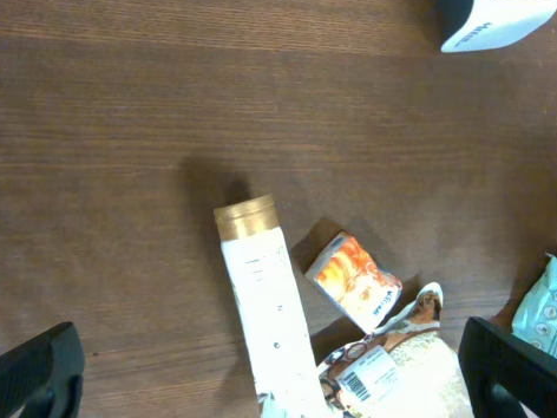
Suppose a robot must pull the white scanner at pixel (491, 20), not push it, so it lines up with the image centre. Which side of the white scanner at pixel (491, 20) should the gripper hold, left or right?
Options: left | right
left
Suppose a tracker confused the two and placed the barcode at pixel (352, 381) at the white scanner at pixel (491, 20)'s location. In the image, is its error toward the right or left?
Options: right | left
right
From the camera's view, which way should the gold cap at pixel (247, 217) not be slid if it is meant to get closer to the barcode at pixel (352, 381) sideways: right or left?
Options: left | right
left
